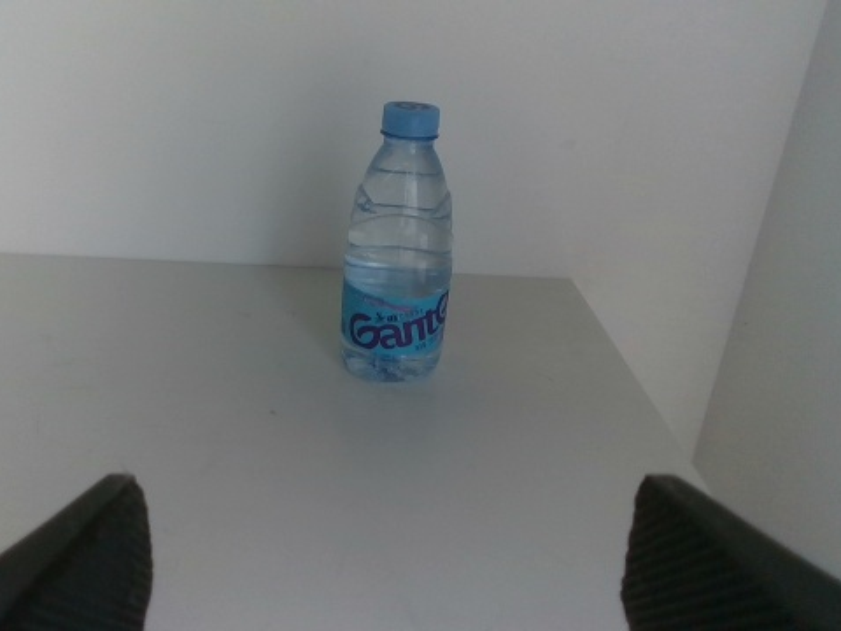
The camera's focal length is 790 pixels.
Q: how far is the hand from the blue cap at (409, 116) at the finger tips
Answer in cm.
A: 37.2 cm from the fingertips.
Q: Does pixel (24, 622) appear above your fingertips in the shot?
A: No.
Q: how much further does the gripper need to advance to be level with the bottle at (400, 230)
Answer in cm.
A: About 35.9 cm.
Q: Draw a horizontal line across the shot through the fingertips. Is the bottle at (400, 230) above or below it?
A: In the shot, the bottle at (400, 230) is above the fingertips.
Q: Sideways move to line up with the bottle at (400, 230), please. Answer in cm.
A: 2.1 cm to the right to line up with the bottle at (400, 230).
